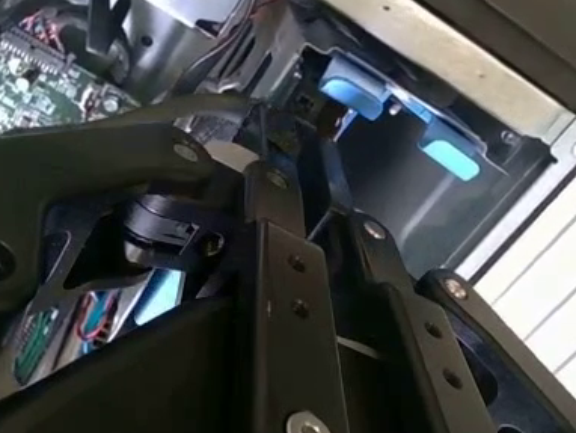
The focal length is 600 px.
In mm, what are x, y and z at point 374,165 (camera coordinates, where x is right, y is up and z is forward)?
(35, 21, 243)

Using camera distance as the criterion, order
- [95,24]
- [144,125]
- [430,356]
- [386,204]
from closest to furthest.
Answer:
[430,356] < [144,125] < [95,24] < [386,204]

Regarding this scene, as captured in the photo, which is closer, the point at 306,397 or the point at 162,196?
the point at 306,397

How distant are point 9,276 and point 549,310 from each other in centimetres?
38.1

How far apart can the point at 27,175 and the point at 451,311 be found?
77mm

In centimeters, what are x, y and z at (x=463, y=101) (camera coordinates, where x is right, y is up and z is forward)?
(4.5, 3.0, 15.4)

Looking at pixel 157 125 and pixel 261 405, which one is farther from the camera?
pixel 157 125

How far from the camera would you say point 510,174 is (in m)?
0.162

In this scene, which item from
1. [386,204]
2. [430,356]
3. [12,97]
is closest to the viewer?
[430,356]

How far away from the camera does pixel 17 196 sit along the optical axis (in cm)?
7.8

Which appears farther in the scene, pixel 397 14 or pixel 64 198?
pixel 397 14

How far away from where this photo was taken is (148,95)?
0.968 feet

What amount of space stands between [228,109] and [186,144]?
3.8 cm

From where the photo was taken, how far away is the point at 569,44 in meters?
0.133

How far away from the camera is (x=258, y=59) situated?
0.590 ft

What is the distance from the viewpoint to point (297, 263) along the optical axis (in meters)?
0.095

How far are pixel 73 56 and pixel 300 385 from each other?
0.240 m

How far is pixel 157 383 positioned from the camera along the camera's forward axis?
72mm

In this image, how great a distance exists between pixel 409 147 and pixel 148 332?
16.9 centimetres

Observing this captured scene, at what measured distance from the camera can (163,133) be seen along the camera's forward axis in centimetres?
11.0

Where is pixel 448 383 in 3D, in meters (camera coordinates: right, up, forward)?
(0.022, -0.023, 0.084)

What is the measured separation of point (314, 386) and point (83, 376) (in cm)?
2.7

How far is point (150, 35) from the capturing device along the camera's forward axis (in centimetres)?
28.1
